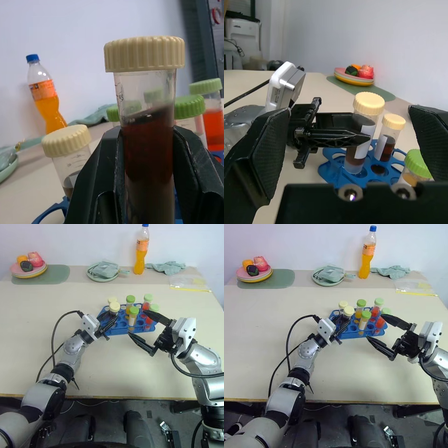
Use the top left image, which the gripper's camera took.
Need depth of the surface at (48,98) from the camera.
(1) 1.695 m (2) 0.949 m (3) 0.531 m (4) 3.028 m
(3) 0.531 m
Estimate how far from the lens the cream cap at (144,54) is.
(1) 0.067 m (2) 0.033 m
(1) 0.067 m
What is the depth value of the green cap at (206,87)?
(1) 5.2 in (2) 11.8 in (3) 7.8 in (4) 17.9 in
(3) 7.8 in
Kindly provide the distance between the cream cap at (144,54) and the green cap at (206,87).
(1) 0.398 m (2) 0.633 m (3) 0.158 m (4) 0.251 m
(3) 0.158 m
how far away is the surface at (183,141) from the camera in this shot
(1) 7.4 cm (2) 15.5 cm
(1) 7.4 cm
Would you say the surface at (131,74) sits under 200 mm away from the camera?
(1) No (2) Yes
(2) Yes
